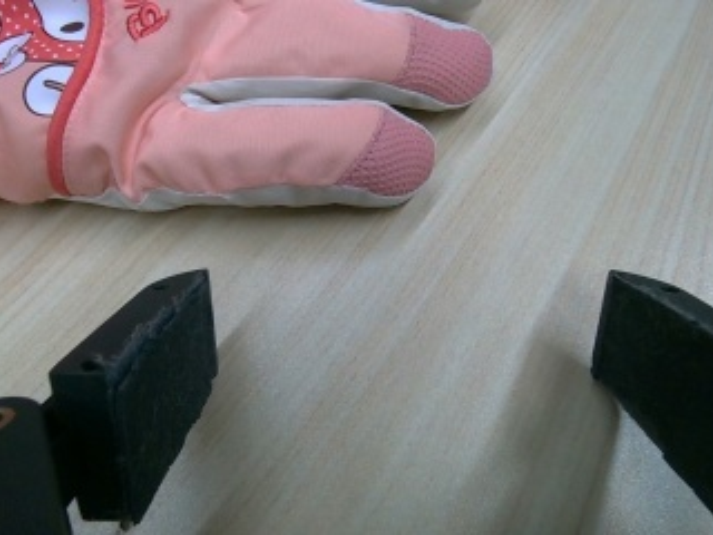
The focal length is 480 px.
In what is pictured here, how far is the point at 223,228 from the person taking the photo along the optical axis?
0.387 ft

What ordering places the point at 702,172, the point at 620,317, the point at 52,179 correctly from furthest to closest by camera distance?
1. the point at 702,172
2. the point at 52,179
3. the point at 620,317

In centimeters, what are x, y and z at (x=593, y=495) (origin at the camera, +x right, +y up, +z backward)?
(4.5, -4.3, -9.0)

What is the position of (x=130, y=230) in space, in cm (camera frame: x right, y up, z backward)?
(-5.5, 0.9, -11.8)

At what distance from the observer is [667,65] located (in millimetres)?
145

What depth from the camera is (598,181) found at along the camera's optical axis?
12.4 cm

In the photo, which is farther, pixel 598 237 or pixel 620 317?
pixel 598 237

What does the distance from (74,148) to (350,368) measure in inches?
2.84

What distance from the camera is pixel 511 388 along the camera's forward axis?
0.325 ft

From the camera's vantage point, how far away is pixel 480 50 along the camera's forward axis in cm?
12.3

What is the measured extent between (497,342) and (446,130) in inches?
2.42

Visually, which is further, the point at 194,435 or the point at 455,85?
the point at 455,85

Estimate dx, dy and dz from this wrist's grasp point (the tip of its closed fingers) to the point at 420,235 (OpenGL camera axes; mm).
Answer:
(4, 14, -4)

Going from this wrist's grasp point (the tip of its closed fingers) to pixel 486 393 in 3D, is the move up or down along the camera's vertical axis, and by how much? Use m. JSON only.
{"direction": "down", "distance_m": 0.019}

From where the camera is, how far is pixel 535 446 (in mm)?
94

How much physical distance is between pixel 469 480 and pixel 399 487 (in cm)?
1.3

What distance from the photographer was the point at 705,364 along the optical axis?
66 mm

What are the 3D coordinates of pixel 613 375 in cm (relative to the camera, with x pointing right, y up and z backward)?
(4.6, -2.0, -8.6)

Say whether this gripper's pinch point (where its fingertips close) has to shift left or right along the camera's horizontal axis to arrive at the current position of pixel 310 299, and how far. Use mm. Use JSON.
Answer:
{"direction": "left", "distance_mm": 22}

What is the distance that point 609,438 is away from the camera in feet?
0.310

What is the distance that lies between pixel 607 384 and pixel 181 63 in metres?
0.109

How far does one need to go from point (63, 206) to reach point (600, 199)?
0.136 meters

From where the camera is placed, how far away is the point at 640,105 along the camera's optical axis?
13.7 cm

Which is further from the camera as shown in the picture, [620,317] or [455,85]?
[455,85]

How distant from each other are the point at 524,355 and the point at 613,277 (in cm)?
2.8

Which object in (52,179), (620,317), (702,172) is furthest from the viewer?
(702,172)

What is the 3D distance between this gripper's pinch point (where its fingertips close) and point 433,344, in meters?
0.014
